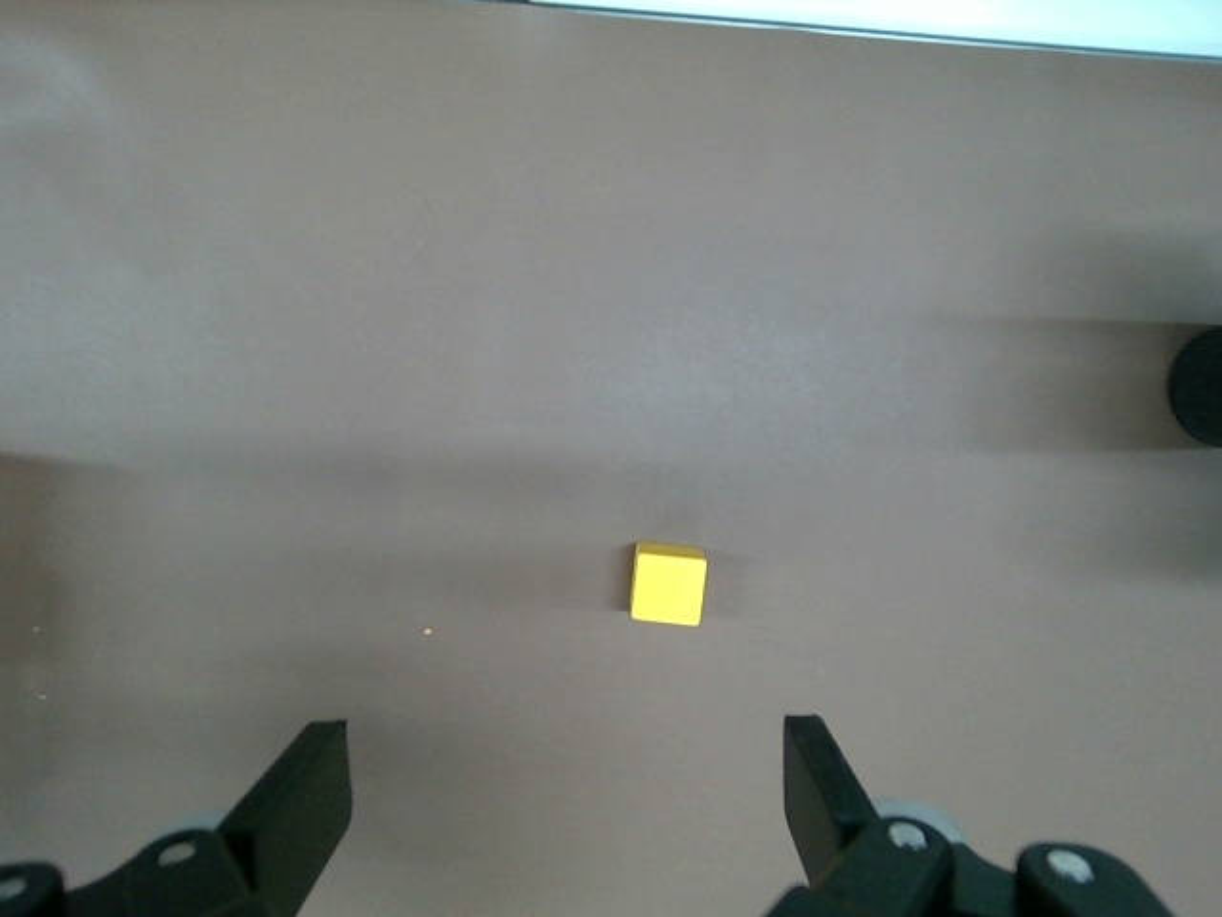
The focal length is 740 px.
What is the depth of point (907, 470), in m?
0.569
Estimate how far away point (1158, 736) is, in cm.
58.1
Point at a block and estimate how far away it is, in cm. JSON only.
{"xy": [667, 587], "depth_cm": 52.9}
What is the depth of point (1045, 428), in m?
0.566
